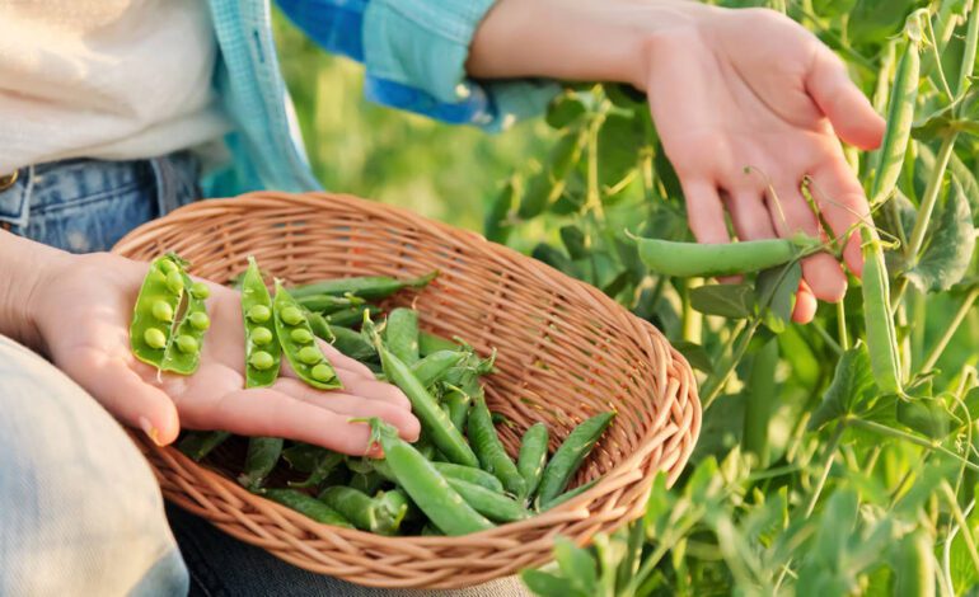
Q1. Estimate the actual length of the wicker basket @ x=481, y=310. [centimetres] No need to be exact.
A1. 31 centimetres

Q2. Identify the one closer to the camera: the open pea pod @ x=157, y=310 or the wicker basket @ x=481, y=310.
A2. the open pea pod

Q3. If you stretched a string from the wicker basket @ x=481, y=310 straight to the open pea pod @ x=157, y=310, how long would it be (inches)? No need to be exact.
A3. 8 inches

